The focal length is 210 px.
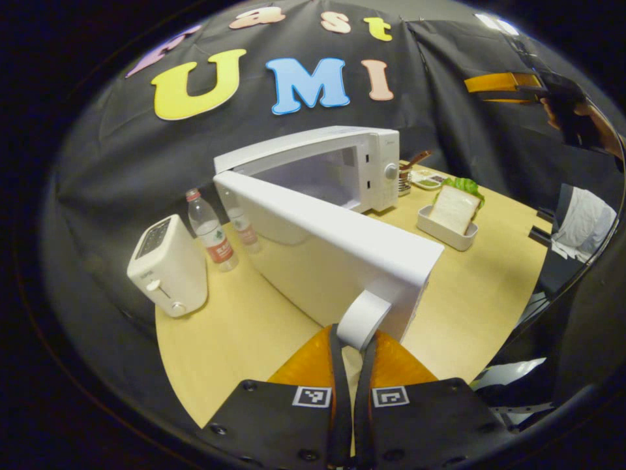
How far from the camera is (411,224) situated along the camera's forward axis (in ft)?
1.76

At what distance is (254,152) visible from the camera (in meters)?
0.40

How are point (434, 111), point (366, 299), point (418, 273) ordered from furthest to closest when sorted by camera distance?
point (434, 111), point (366, 299), point (418, 273)

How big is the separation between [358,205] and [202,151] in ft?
1.80

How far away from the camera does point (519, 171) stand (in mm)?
643

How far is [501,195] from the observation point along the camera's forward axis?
0.57 m

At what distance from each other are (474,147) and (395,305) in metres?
1.21

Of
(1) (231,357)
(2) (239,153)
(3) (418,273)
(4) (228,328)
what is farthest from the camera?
(2) (239,153)

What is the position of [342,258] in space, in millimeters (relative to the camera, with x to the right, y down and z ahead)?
(18, 17, 128)

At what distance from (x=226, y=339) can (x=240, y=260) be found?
25.0cm

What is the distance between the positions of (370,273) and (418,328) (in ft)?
0.92

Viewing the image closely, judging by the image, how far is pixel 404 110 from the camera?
0.84 m

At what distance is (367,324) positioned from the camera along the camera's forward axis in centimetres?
10.7

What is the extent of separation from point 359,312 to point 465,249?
44.0 cm

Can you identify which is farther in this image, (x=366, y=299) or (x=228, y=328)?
(x=228, y=328)

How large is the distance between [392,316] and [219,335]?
384 millimetres

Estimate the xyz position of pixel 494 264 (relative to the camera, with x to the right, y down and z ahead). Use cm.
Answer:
(41.7, 7.7, 34.4)

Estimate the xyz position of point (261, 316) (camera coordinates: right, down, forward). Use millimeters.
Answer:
(-111, 182, 384)

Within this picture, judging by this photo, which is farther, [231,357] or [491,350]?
[231,357]

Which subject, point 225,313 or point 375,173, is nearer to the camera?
point 225,313

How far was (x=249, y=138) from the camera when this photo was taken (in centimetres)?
63.6

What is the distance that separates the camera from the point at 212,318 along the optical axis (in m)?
0.39

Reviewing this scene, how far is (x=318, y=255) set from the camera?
0.15 metres
